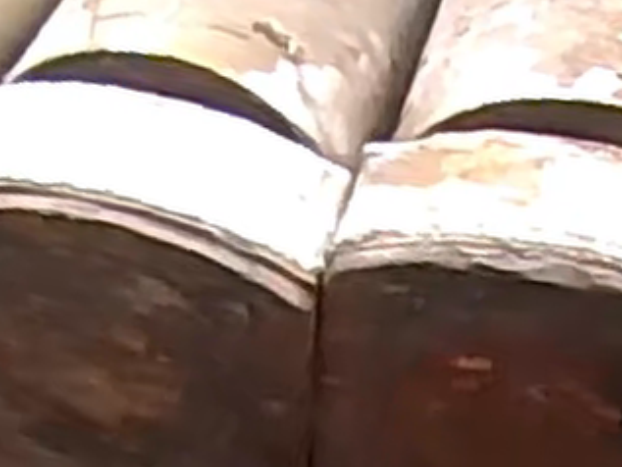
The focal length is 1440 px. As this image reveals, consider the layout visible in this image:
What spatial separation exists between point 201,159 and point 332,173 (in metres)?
0.048

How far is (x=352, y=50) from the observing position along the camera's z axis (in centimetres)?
57.9

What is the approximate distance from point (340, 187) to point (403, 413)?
0.082 m

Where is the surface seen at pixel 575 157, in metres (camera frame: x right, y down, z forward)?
(0.091, -0.026, 0.494)

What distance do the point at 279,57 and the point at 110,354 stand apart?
12.9cm

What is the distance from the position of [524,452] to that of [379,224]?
90 millimetres

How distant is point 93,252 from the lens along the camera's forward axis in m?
0.480

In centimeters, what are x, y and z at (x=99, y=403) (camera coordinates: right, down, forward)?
(-7.5, 6.0, 52.6)

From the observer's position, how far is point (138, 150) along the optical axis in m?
0.506

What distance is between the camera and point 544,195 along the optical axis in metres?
0.480

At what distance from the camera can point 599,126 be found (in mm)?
506

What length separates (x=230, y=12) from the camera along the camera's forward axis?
55.4cm

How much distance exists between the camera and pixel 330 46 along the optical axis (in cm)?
56.9

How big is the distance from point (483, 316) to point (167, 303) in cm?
10.5

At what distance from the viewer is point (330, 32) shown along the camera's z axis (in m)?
0.573

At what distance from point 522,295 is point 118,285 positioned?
0.133 meters

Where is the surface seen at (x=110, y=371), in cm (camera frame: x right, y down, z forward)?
(-6.9, 4.8, 51.3)

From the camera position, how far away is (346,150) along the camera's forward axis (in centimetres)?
55.4
